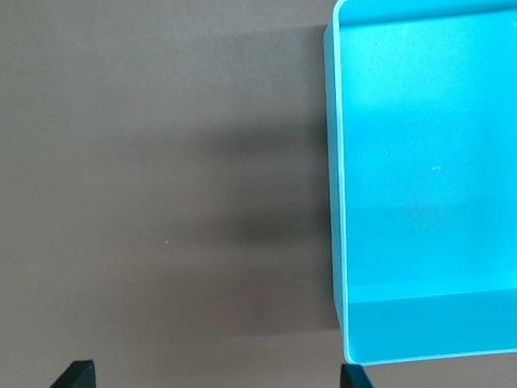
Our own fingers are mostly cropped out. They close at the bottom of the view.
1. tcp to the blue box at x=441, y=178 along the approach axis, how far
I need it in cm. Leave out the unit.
28.5
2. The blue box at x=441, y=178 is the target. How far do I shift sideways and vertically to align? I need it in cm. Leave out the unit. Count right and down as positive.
21.7, -7.4
